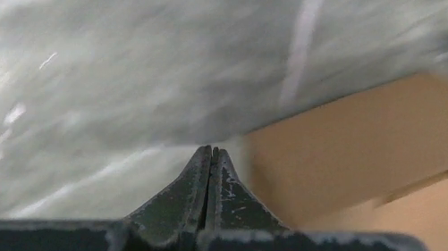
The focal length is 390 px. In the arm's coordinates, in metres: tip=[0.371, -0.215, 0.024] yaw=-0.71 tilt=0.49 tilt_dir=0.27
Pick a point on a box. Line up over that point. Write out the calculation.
Box: at (388, 143)
Spot straight below the gripper: (207, 139)
Gap right in the image ≈ 0.058 m
Gap up in the image ≈ 0.010 m
Image right, in the arm's axes = (cos(yaw), sin(yaw)) = (cos(-0.71), sin(-0.71)) = (0.758, -0.652)
Image up, in the arm's axes = (-sin(yaw), cos(yaw)) = (0.652, 0.758)
Move = gap right × image right + gap up × image up = 0.058 × (0.758, -0.652) + 0.010 × (0.652, 0.758) = (0.050, -0.030) m
Goal = tip + move = (0.371, -0.215) + (0.050, -0.030) = (0.421, -0.245) m
Distance to move = √(0.050² + (-0.030)²) = 0.058 m
Already lined up (within 0.02 m)? 0.058 ≥ 0.02, so no
